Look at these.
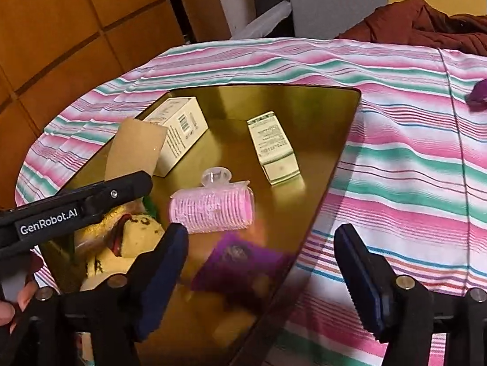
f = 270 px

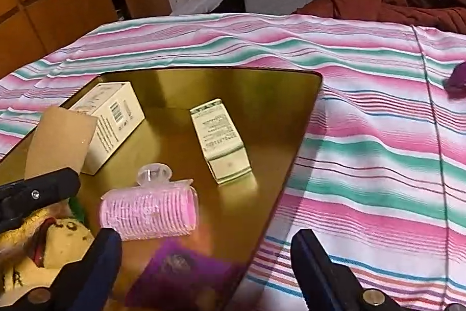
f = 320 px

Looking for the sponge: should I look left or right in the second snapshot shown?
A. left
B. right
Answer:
A
